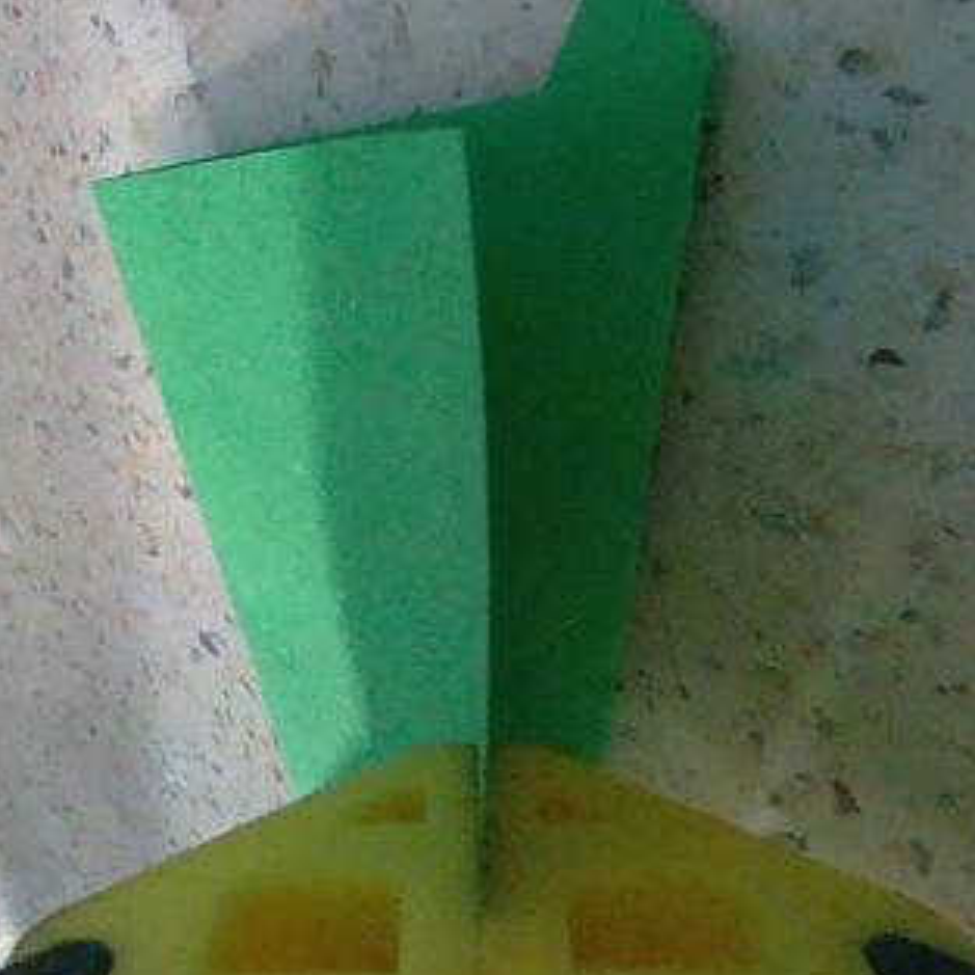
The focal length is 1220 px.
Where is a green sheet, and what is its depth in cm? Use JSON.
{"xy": [580, 166], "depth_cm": 8.6}
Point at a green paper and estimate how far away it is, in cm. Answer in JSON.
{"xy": [297, 275], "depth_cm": 11.1}
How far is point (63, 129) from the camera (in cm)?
15.7
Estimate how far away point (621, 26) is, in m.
0.09
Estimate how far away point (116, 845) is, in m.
0.25
